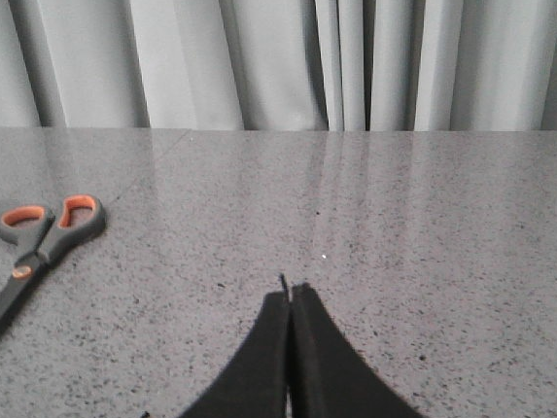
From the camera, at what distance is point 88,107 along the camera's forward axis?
0.668m

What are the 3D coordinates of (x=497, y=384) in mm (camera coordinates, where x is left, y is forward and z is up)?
(-100, 218, -80)

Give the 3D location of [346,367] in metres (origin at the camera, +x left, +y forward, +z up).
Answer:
(-0.011, 0.079, -0.026)

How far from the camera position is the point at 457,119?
2.072 feet

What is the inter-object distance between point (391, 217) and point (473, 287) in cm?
10.3

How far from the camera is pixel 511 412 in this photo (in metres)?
0.204

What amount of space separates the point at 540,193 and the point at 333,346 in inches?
15.29

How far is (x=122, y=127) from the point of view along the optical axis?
65.4 centimetres

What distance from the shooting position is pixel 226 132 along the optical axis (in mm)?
620

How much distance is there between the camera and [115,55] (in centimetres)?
64.3

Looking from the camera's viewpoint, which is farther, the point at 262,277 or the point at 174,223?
the point at 174,223

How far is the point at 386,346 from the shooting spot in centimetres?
24.4

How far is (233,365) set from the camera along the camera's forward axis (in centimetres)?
8.2

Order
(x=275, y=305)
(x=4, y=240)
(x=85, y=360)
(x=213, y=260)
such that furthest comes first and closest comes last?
(x=4, y=240), (x=213, y=260), (x=85, y=360), (x=275, y=305)

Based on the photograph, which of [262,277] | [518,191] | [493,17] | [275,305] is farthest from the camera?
[493,17]

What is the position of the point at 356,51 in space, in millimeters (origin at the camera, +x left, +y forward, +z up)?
(-97, 590, 198)

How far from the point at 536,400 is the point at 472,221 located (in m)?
0.178

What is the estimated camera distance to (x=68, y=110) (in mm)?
672

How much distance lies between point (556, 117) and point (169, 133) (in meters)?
0.505

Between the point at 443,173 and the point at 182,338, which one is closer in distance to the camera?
the point at 182,338

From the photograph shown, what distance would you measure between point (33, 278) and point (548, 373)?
29.2cm

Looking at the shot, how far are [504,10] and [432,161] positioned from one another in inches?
8.90

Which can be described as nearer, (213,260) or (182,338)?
(182,338)
